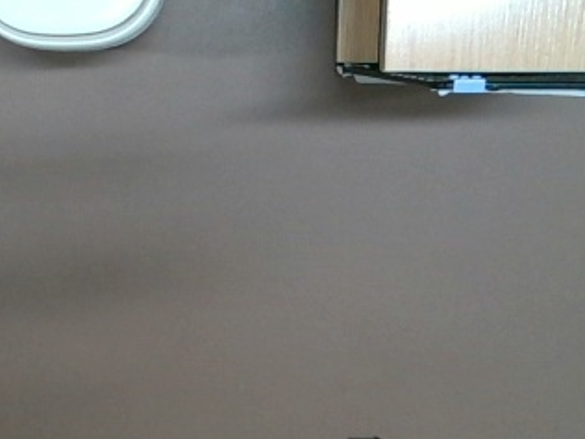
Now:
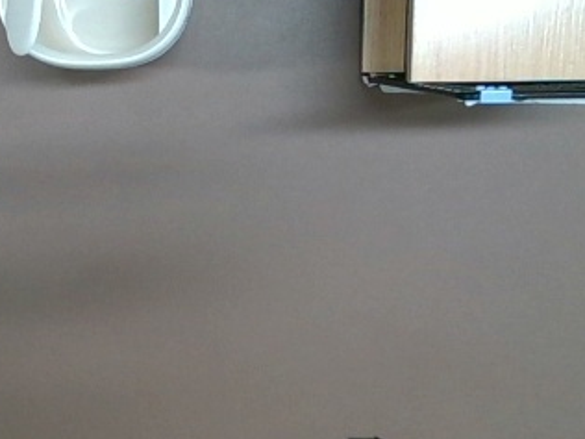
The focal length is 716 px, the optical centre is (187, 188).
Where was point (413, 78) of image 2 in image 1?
[387, 68]
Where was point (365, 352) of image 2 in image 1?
[337, 345]
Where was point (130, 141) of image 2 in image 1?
[100, 129]
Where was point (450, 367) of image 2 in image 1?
[422, 361]
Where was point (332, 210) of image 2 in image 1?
[305, 201]
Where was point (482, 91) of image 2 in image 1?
[455, 80]
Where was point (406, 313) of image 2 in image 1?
[378, 306]
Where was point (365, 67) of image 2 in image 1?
[340, 57]
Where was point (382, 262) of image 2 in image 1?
[355, 254]
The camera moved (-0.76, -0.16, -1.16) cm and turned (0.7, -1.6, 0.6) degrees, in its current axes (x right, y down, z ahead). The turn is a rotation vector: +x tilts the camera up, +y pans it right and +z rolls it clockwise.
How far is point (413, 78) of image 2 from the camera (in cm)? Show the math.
In image 1: (387, 68)
Lens distortion: small
Without the rotation = (387, 68) rotated by (-0.7, 1.6, -0.6) degrees = (407, 74)
Parallax in x = 407 − 413 = -6 px, too small to triangulate
Depth ≈ 43.3 cm
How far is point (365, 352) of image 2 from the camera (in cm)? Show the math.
In image 1: (337, 345)
Lens distortion: small
Without the rotation = (337, 345) rotated by (-0.7, 1.6, -0.6) degrees = (360, 354)
Parallax in x = 360 − 365 = -5 px, too small to triangulate
Depth ≈ 64.3 cm
